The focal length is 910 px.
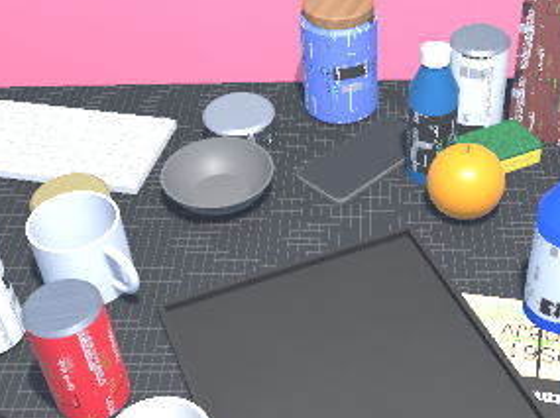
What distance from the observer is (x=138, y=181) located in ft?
3.40

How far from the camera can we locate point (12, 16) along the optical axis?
121.2cm

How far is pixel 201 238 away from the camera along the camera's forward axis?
0.97 meters

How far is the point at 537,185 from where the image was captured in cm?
99.6

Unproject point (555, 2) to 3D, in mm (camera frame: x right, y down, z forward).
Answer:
(283, -211, 945)

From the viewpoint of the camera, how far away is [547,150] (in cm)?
104.2

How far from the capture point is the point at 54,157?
107.3cm

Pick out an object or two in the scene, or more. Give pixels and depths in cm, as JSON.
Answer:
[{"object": "can", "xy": [77, 350], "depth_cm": 73.3}, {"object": "bottle", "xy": [431, 110], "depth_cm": 94.7}]

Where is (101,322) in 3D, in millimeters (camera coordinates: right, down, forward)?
(-145, 93, 742)

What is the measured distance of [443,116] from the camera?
0.95 meters

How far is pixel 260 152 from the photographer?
3.373ft
